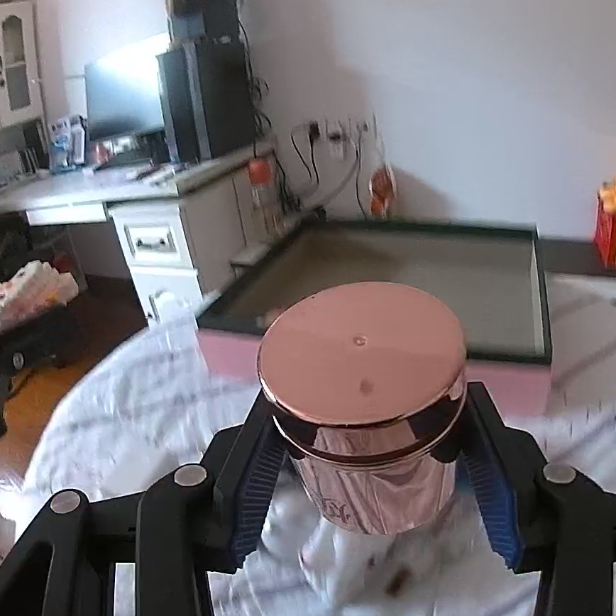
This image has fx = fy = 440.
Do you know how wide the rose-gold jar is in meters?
0.039 m
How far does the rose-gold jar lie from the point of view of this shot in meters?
0.087 m
